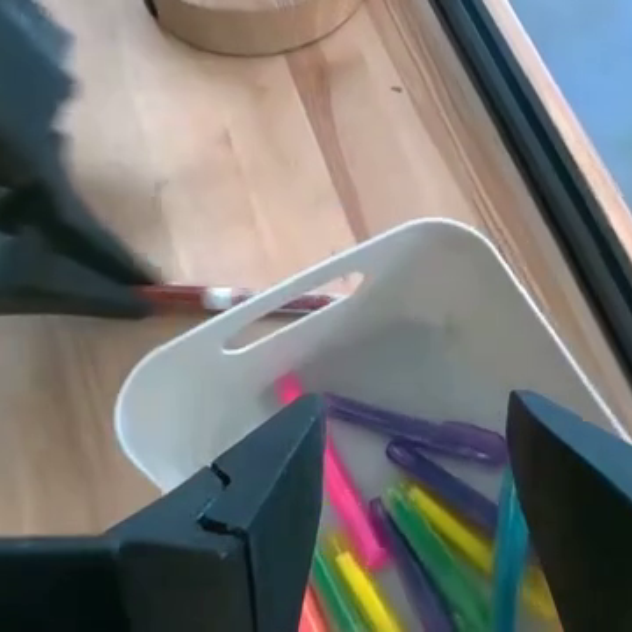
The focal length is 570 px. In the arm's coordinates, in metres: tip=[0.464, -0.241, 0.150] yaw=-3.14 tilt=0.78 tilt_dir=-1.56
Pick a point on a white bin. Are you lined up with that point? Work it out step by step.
White bin: pixel (402, 306)
Where the gripper would land if lowered straight down: (397, 497)
Offset right in the image ≈ 0.004 m
Offset up in the image ≈ 0.082 m
Image right, in the arm's axes = (cos(yaw), sin(yaw)) = (cos(-3.14), sin(-3.14)) = (-1.000, -0.002)
Image up, in the arm's axes = (-sin(yaw), cos(yaw)) = (0.002, -1.000)
Move = offset right * image right + offset up * image up = 0.004 * (-1.000, -0.002) + 0.082 * (0.002, -1.000) = (-0.004, -0.082) m
New position = tip + move = (0.464, -0.241) + (-0.004, -0.082) = (0.460, -0.323) m
Distance to move = sqrt((-0.004)^2 + (-0.082)^2) = 0.082 m
Lined up (within 0.02 m)? 0.082 >= 0.02, so no
